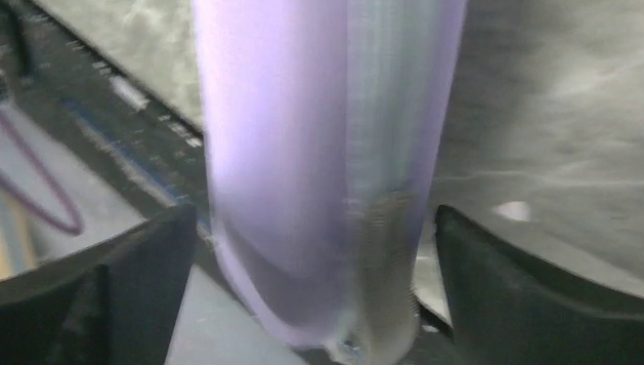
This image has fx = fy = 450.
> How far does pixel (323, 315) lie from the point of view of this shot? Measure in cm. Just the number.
14.1
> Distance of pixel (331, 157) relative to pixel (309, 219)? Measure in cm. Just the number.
2.1
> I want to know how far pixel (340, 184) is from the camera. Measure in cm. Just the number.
11.4
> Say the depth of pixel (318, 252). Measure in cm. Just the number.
12.8
